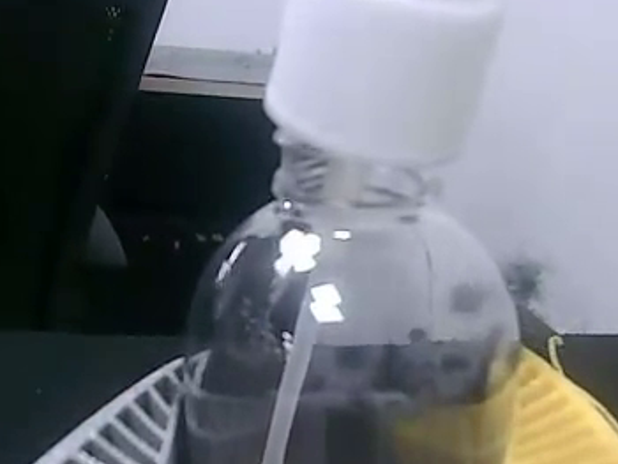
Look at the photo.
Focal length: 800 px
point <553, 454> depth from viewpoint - 10.0 cm
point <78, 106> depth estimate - 55.0 cm
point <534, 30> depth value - 114.4 cm
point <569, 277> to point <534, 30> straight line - 35.5 cm
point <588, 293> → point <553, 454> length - 102.1 cm
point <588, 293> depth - 106.2 cm
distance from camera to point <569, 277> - 109.7 cm
